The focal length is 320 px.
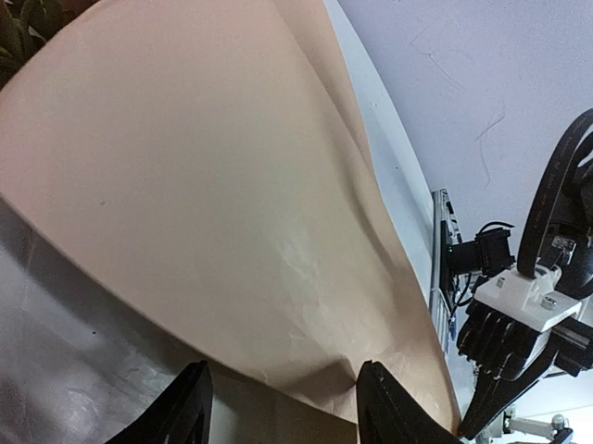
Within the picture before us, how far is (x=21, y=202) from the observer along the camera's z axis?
0.278ft

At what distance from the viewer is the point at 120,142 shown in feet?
0.403

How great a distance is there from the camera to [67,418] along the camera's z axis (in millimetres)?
77

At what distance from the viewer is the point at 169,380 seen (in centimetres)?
11.5

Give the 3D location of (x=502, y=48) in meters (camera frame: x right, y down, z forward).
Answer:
(0.412, -0.323, 0.451)

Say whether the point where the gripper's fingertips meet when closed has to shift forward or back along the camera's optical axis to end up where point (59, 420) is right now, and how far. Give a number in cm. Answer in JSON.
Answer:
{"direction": "back", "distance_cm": 1.9}

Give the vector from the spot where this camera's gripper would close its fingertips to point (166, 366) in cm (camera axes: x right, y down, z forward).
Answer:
(-5.2, 1.2, 2.2)

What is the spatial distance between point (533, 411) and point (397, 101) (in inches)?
46.10

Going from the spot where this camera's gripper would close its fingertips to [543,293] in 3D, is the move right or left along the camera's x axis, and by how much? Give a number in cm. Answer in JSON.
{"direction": "right", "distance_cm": 10.7}

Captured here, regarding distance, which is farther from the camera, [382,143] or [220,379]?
[382,143]

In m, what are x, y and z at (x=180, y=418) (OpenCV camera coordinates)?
(-0.027, 0.050, 0.064)

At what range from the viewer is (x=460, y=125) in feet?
1.903

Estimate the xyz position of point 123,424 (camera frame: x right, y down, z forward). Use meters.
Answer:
(-0.064, 0.081, 0.093)

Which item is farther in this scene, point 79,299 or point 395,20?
point 395,20

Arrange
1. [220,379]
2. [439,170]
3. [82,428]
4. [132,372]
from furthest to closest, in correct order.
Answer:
[439,170] → [220,379] → [132,372] → [82,428]

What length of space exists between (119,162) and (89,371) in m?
0.086

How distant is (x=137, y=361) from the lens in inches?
4.20

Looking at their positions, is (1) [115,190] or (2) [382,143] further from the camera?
(2) [382,143]

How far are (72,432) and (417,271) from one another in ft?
1.486

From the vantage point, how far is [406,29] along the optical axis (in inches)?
19.89

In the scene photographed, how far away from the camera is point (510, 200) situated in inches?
24.65

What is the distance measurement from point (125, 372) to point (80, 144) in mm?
93

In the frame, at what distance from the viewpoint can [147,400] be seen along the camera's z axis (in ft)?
0.343

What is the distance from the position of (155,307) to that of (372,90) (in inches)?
18.69

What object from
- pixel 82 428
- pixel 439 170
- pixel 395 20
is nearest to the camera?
pixel 82 428

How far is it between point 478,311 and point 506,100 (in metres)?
0.605

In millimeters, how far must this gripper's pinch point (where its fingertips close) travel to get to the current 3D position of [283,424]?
83
